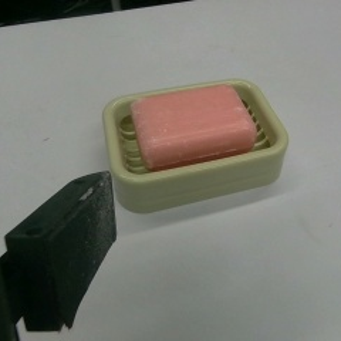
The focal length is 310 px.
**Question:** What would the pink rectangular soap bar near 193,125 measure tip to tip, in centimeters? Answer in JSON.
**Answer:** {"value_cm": 7.5}

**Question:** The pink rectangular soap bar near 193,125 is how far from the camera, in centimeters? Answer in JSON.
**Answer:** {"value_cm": 19.6}

